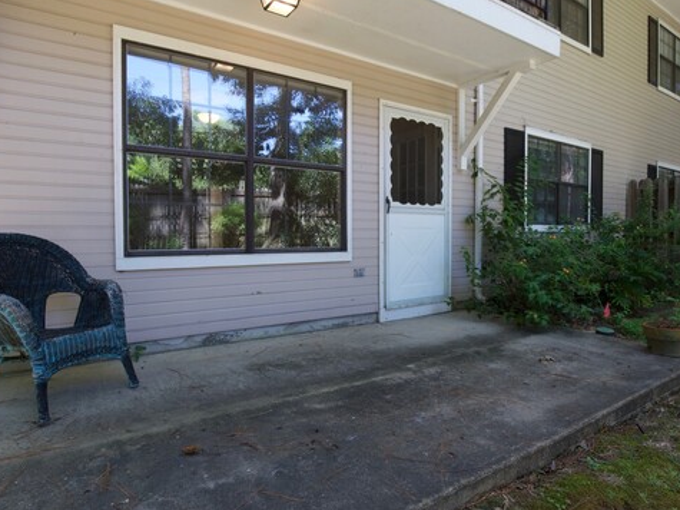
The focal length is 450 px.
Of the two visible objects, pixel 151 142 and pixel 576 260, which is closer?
pixel 151 142

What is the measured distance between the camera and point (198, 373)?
3.23 metres

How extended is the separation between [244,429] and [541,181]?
562 centimetres

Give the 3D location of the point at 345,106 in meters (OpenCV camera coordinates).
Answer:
(0.07, -1.49, 4.55)

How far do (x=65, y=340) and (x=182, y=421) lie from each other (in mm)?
758

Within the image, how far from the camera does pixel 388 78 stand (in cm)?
482

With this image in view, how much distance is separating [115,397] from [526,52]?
455 cm

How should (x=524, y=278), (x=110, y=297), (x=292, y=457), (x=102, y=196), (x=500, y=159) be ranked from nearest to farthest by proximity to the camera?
(x=292, y=457) < (x=110, y=297) < (x=102, y=196) < (x=524, y=278) < (x=500, y=159)

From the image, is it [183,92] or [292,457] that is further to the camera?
[183,92]

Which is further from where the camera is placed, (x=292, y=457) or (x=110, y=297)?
(x=110, y=297)

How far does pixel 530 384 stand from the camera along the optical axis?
2.93 meters

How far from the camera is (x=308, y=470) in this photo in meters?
1.94

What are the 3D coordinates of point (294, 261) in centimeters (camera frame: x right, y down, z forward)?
(-41, 6, 428)

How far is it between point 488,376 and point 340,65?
127 inches

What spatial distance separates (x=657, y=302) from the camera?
5.76 m

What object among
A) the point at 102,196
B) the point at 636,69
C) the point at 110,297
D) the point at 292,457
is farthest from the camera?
the point at 636,69

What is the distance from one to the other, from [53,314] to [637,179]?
9062 mm

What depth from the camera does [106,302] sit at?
3084 millimetres

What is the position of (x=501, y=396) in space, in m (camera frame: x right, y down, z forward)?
(1.01, 0.87, 2.74)

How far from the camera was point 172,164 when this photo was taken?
12.3ft

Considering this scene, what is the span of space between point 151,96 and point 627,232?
6.16m

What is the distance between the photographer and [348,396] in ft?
9.12

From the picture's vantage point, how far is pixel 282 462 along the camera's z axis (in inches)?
79.5
